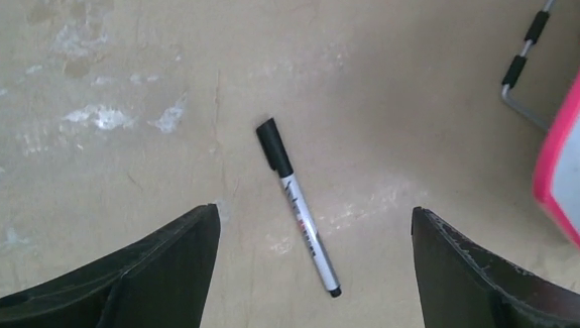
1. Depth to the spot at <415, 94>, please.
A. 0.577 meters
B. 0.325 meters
B
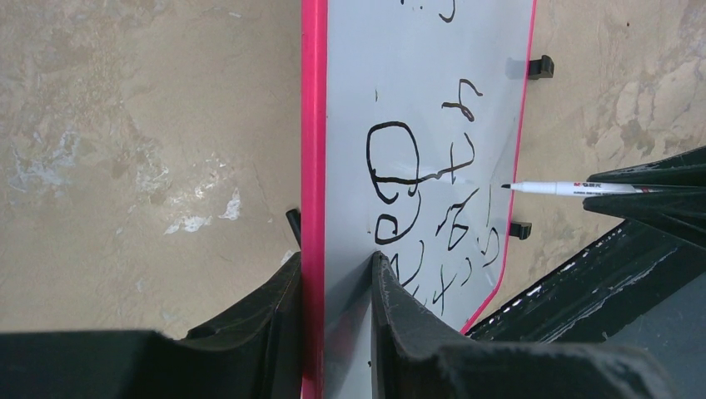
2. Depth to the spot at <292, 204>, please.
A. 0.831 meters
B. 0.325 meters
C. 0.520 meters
B
